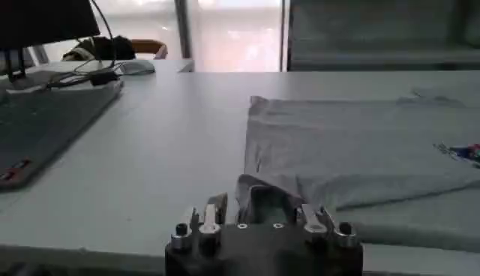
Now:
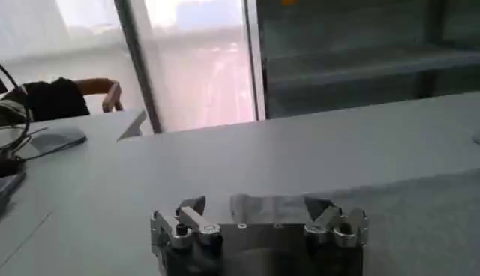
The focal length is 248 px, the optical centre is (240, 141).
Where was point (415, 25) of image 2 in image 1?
[438, 23]
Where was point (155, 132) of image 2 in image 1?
hidden
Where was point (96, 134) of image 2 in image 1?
[160, 69]
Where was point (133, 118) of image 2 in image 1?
[186, 63]
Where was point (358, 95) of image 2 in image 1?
hidden
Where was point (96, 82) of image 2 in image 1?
[148, 42]
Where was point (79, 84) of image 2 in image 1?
[133, 43]
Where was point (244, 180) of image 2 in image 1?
[259, 94]
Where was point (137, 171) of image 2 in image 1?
[193, 86]
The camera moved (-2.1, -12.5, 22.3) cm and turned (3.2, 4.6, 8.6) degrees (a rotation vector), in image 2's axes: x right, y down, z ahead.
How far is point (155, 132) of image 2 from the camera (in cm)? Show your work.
Same point in image 1: hidden, so can't triangulate
Depth by eye ≈ 173.2 cm
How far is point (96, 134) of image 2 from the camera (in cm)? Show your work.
Same point in image 1: (160, 69)
Lens distortion: small
Corrected for the turn = (160, 69) rotated by (-3.2, -4.6, -8.6) degrees = (130, 96)
Parallax in y = 96 - 134 = -38 px
Pixels from centre = 96 - 141 = -45 px
Depth = (focal length * move down - pixels from centre * move ahead) / parallax = (248 * (-12.5) - (-45) * 22.3) / (-38) = (-3100 - (-1003.5)) / (-38) = -2096.5 / (-38) = 55.2 cm
